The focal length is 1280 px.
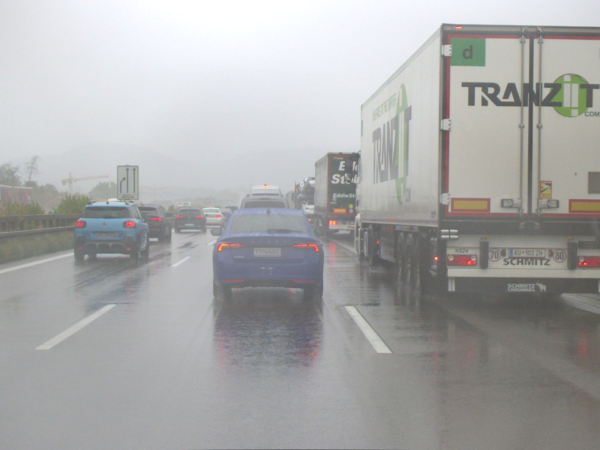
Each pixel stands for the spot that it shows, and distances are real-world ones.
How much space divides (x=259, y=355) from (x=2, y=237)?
15.8m

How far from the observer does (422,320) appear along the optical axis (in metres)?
18.1

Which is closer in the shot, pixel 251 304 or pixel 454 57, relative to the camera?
pixel 454 57

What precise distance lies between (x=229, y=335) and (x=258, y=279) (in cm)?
96

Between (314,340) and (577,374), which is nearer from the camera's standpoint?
(577,374)

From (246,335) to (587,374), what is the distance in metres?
8.46

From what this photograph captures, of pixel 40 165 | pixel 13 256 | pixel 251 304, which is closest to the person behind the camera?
pixel 251 304

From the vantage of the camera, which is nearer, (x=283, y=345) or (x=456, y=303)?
(x=456, y=303)

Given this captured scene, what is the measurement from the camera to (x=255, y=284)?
1932cm

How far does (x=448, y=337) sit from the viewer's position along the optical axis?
18019 millimetres

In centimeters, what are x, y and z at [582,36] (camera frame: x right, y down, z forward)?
(398, -263, 1810)

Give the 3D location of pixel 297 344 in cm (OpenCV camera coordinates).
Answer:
(-3, 178, 1935)

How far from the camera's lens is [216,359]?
63.3ft

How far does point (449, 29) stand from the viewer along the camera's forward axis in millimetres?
18013

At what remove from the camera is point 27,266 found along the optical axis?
30646 millimetres

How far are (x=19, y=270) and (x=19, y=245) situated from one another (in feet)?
16.2

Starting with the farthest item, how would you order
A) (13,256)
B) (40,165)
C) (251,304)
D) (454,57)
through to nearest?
(40,165)
(13,256)
(251,304)
(454,57)

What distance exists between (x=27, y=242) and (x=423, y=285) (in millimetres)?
19075

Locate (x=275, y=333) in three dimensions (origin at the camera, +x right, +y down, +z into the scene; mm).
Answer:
(-364, 1628, 19352)

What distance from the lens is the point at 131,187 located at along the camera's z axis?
75657 millimetres

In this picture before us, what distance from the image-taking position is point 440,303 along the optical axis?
18.1 m

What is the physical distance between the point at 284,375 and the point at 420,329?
2.42 metres

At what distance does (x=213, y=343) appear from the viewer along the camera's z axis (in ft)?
63.3
